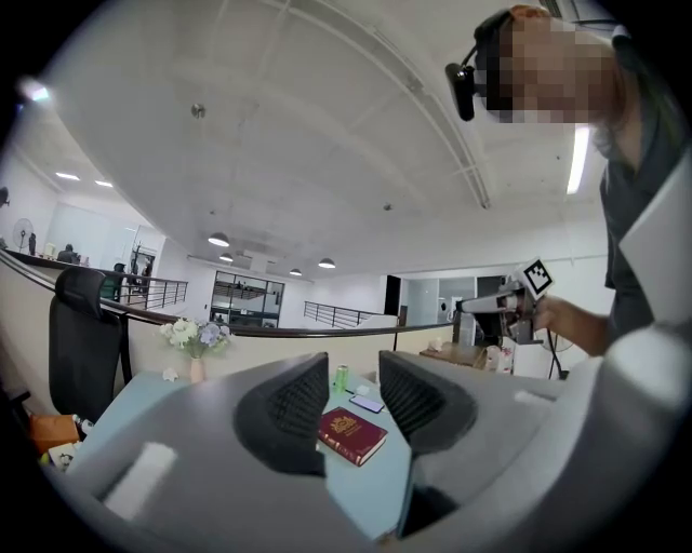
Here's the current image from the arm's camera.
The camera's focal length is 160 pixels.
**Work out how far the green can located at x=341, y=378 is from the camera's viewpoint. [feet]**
Estimated at 2.4 ft.

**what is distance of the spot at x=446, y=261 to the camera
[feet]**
It's about 10.4 ft away.

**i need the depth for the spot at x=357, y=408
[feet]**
Estimated at 1.9 ft.

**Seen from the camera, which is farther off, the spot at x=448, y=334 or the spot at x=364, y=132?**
The farther one is the spot at x=448, y=334.

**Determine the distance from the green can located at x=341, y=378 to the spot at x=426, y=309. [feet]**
It's about 17.4 ft.

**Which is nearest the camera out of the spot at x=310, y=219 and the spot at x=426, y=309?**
Looks like the spot at x=310, y=219.

